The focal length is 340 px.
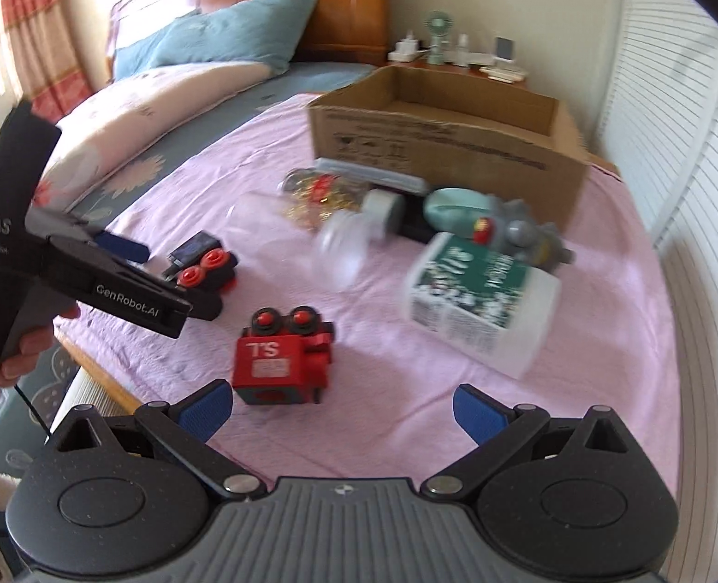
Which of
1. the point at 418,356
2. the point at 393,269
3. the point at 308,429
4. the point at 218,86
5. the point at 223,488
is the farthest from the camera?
the point at 218,86

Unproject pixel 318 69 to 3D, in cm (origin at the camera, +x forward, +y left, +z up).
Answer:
(97.9, 12.6, 75.1)

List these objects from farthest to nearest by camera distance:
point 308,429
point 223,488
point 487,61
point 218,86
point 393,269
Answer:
1. point 487,61
2. point 218,86
3. point 393,269
4. point 308,429
5. point 223,488

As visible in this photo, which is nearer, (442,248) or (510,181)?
(442,248)

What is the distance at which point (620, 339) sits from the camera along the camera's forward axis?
0.201 metres

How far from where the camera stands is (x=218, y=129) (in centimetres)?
66.7

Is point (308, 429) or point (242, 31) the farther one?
point (242, 31)

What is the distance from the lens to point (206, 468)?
5.7 cm

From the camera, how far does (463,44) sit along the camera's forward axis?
35.39 inches

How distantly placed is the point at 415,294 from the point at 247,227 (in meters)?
0.175

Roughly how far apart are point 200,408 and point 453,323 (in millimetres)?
135

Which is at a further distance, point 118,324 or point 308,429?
point 118,324

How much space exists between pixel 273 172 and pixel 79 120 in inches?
29.96

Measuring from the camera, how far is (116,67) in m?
1.284

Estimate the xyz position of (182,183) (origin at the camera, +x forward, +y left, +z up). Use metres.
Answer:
(0.357, 0.207, 0.131)

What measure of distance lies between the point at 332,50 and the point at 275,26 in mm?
241

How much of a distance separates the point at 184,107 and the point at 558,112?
0.804m

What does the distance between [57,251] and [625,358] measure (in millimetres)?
343

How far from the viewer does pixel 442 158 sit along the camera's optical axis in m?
0.273

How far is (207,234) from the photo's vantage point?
243 millimetres

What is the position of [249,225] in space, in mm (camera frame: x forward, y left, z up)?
(293, 97, 60)

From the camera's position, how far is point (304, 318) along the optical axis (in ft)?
0.612

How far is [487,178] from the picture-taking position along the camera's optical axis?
0.268 metres
